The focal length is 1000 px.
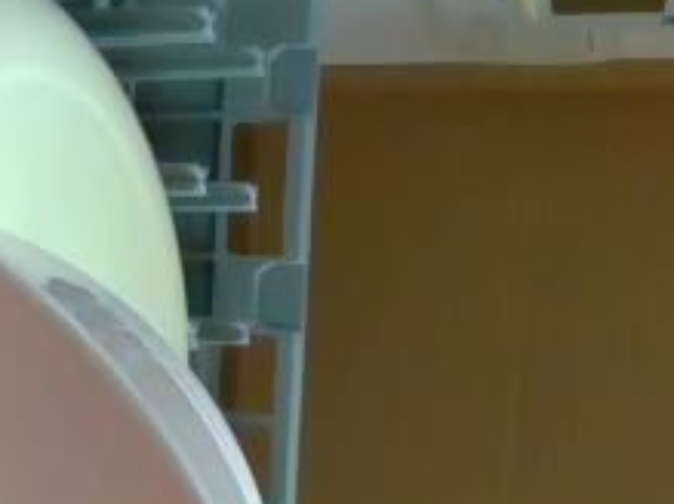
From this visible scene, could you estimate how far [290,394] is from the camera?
0.44 m

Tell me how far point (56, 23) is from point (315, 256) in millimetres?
439

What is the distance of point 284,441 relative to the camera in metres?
0.44

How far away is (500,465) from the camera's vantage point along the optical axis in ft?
2.09

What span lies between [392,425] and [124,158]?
0.42 m

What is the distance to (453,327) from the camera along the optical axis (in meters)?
0.66

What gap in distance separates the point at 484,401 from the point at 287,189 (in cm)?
26.2

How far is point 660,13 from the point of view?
50.4cm

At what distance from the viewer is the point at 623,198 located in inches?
25.37

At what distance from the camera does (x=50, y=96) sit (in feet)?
0.79

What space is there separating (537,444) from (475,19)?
268 mm

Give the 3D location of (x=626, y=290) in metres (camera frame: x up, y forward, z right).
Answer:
(-0.026, 0.635, 0.179)

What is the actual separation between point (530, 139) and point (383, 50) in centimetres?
11.3

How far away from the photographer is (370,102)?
0.69 m

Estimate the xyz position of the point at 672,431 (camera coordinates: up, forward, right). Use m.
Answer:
(-0.111, 0.616, 0.205)

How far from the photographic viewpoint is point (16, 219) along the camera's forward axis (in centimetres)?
22.0

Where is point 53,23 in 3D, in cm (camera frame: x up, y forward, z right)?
(5.7, 25.2, -7.1)
